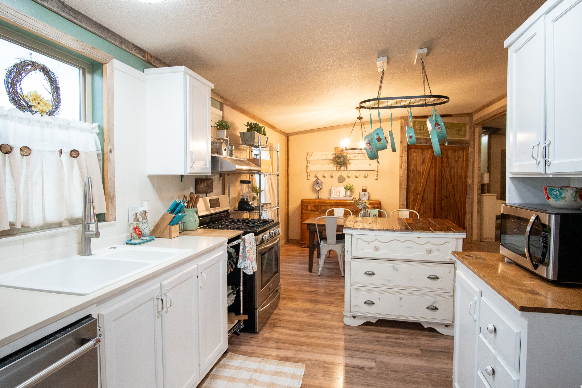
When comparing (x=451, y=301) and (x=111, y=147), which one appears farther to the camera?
(x=451, y=301)

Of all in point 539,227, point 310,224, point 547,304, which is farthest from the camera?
point 310,224

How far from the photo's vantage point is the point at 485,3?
6.62 ft

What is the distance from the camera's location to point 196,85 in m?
2.56

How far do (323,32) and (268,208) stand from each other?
245 centimetres

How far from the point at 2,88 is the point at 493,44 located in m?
3.41

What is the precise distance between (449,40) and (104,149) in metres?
2.71

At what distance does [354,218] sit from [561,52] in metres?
2.44

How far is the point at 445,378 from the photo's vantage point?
87.1 inches

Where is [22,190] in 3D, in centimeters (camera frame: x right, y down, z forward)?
(-134, -2, 158)

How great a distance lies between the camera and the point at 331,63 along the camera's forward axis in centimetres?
293

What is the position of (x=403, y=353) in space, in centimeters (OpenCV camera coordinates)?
(88, 126, 254)

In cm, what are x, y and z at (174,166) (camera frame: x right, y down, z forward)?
(-89, -21, 243)

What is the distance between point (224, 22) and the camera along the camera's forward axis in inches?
81.3

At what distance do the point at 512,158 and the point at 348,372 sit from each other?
177cm

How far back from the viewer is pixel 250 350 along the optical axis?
259 cm

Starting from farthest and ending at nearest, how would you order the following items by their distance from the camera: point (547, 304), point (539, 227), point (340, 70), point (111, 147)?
point (340, 70) → point (111, 147) → point (539, 227) → point (547, 304)

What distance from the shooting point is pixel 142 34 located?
2.16 meters

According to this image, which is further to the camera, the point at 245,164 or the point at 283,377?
the point at 245,164

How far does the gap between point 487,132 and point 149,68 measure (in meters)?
7.42

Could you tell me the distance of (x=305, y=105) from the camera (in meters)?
4.49

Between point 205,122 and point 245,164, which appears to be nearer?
point 205,122

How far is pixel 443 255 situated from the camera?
280 cm
